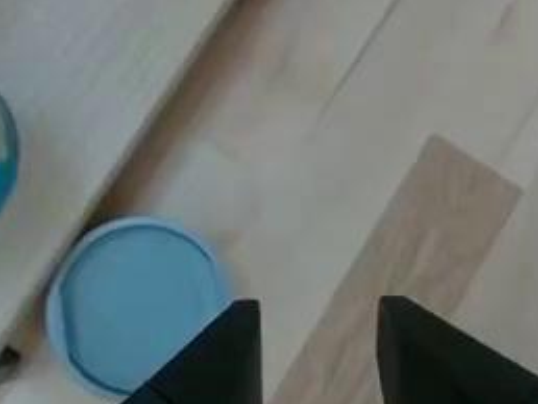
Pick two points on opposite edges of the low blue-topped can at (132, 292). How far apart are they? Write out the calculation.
Real span ≈ 6.3 cm
Opposite edges: (59, 360), (193, 237)
Span in the image = √((193 − 59)² + (360 − 237)²) = 182 px
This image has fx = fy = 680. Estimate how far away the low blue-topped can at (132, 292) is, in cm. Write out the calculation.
Distance from the camera = focal length × real span ÷ span in the image = 680 × 6.3 ÷ 182 = 23.5 cm
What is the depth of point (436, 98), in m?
0.290
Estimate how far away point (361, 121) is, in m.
0.286
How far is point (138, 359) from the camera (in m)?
0.243
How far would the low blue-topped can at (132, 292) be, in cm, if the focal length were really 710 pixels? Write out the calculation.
Distance from the camera = focal length × real span ÷ span in the image = 710 × 6.3 ÷ 182 = 24.6 cm
